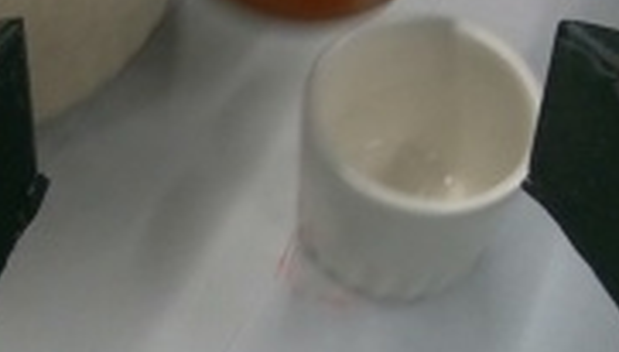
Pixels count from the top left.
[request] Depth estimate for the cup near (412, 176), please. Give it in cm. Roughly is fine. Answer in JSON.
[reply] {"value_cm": 25}
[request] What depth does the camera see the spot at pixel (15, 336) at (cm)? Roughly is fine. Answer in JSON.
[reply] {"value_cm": 23}
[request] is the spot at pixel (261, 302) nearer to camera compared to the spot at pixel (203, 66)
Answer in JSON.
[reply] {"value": true}
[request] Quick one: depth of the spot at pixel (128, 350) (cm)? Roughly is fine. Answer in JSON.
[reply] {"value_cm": 23}
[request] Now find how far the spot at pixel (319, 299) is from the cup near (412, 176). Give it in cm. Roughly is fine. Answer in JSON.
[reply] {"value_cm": 5}
